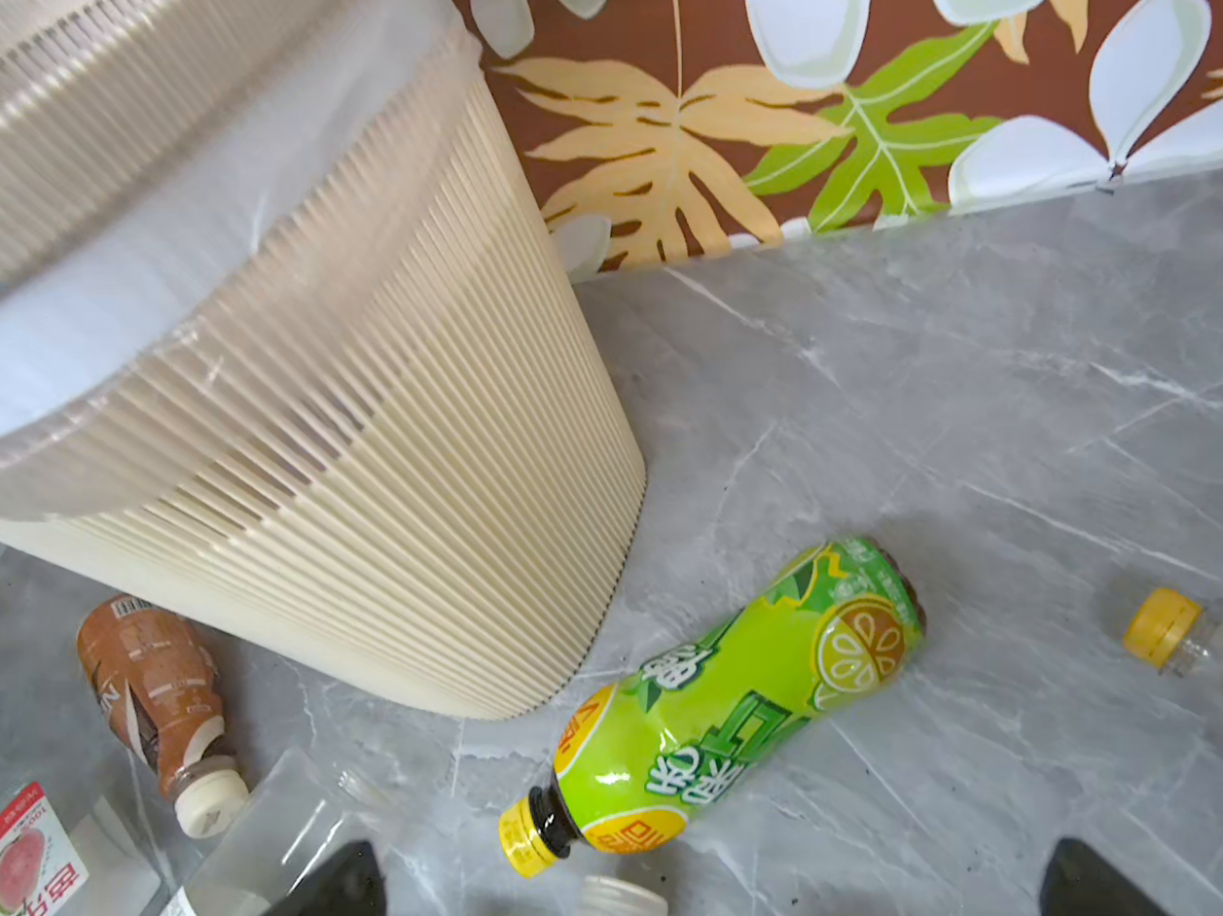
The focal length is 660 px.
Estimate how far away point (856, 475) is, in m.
0.39
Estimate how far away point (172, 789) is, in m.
0.37
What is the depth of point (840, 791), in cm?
30.3
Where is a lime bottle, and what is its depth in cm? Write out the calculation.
Location: (735, 714)
Endpoints: (506, 859), (899, 572)
Apparent size = √((899 − 506)² + (859 − 572)²) = 487 px
Real size ≈ 20.6 cm
Depth = focal length × real size ÷ apparent size = 660 × 20.6 ÷ 487 = 27.9 cm
